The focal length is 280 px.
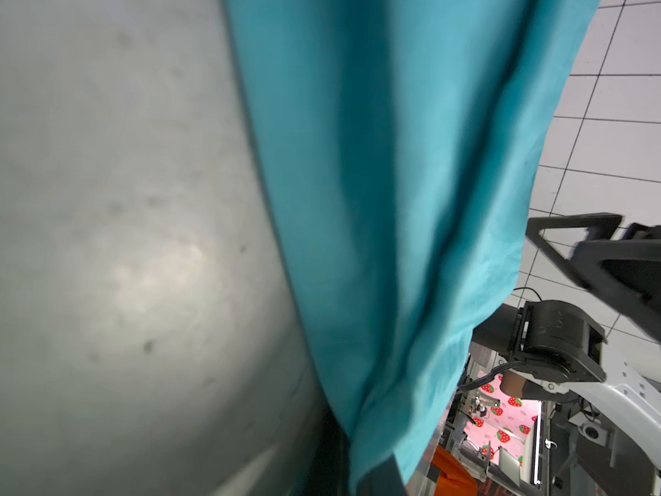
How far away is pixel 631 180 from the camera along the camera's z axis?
0.449 m

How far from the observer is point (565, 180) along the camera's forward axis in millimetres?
502

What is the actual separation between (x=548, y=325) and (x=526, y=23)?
14.75 inches

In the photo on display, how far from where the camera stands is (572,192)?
504 millimetres

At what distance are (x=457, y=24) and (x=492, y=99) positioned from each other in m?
0.016

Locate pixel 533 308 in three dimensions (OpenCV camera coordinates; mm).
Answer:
(263, 73, 348)

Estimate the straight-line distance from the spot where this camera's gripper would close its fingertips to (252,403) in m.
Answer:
0.047

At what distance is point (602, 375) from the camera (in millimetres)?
297

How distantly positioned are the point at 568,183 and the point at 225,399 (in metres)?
0.664

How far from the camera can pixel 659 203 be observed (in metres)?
0.439

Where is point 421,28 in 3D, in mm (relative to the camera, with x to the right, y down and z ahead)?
(13, -30, 40)

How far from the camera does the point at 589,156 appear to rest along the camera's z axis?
0.469m

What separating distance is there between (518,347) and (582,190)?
0.357m

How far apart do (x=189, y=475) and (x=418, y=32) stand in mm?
77

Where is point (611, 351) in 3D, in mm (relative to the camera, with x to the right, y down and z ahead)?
(338, 117, 317)

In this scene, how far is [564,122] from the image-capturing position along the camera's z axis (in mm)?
472

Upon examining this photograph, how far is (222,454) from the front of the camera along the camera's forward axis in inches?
2.17

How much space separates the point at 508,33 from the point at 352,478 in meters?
0.093

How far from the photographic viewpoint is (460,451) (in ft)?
0.218
